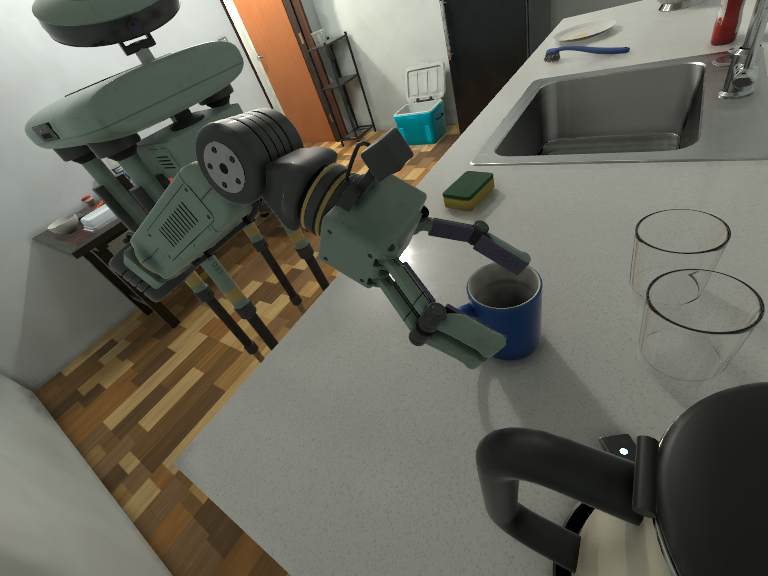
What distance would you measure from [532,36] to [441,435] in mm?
2814

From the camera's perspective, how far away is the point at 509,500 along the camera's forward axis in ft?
0.689

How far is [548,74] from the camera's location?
1115mm

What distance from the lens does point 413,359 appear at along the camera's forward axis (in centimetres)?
47.3

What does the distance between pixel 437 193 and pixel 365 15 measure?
341.3 cm

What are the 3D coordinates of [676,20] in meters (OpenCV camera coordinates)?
(0.930, -0.850, 1.129)

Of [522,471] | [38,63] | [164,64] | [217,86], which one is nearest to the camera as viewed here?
[522,471]

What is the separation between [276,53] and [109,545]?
4323 millimetres

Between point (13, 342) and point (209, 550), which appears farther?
point (13, 342)

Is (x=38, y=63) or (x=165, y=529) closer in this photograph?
(x=165, y=529)

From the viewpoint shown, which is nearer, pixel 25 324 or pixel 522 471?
pixel 522 471

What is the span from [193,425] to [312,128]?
3.681 meters

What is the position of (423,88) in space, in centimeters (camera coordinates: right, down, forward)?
(37.0, -187.0, 332.9)

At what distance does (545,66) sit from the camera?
1.179m

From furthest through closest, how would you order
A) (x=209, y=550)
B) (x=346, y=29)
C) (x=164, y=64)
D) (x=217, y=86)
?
(x=346, y=29) → (x=209, y=550) → (x=217, y=86) → (x=164, y=64)

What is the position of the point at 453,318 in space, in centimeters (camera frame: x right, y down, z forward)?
(4.8, 2.1, 24.6)

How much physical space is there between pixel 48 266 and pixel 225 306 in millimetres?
1102

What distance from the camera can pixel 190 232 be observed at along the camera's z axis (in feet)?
1.227

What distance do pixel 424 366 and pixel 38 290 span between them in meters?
2.837

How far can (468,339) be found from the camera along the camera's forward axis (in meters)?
0.247

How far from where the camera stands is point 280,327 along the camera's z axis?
2041 mm

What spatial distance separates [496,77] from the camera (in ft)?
8.167

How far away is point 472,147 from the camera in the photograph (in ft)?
2.930
